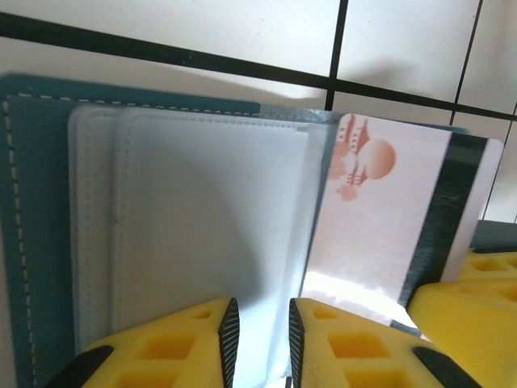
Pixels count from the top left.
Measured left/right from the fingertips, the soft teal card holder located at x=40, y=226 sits 4.4 centimeters to the left.
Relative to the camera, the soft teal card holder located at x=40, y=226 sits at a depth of 6.2 centimeters.
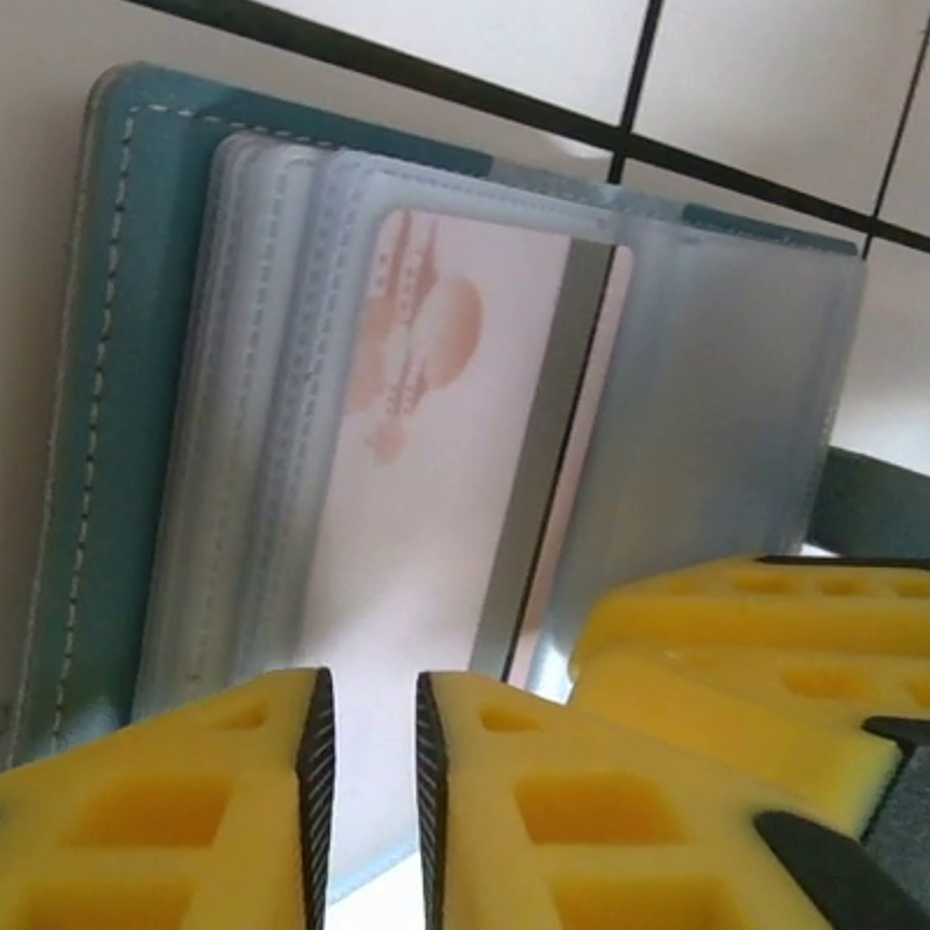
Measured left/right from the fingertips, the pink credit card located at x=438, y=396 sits 0.7 centimeters to the right.
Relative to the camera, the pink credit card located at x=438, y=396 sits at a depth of 10.5 centimeters.
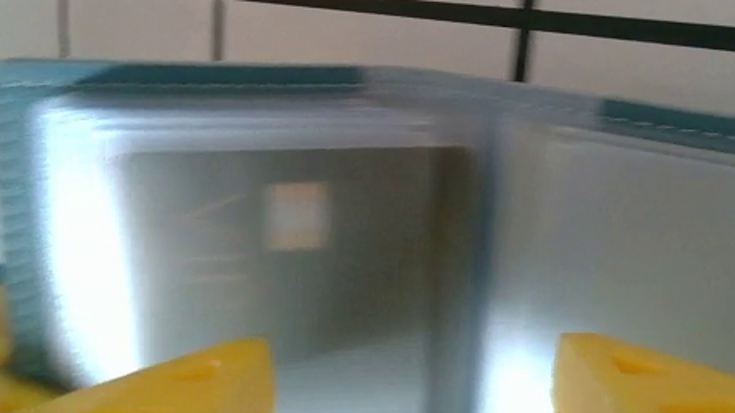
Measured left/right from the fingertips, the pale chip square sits 1.9 centimeters to the left.
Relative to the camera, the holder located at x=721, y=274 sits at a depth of 10.8 centimeters.
